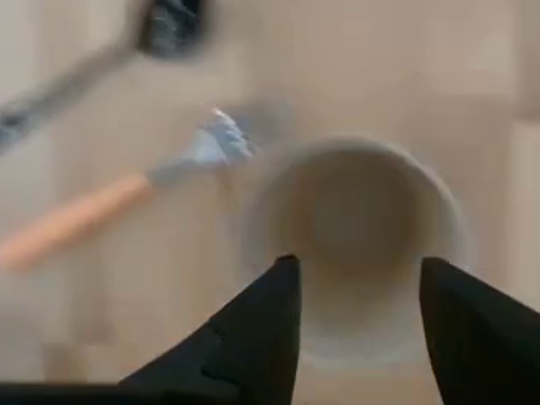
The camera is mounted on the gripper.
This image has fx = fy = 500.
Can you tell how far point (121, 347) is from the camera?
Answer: 10.5 inches
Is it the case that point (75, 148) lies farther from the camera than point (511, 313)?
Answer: Yes
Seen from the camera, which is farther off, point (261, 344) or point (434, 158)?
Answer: Point (434, 158)
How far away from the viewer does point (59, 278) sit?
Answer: 10.6 inches
